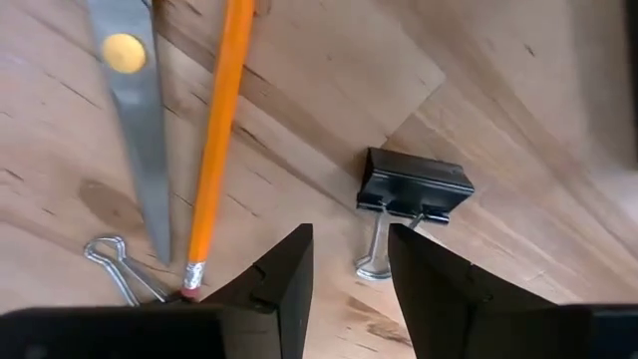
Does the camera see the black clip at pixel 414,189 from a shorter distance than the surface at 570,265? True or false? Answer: true
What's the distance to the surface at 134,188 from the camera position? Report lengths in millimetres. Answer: 113 millimetres
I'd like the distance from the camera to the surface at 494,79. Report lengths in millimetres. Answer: 98 millimetres
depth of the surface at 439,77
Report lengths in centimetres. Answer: 9.7 centimetres
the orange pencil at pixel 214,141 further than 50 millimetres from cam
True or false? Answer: true
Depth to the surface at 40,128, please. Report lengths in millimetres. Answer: 102 millimetres
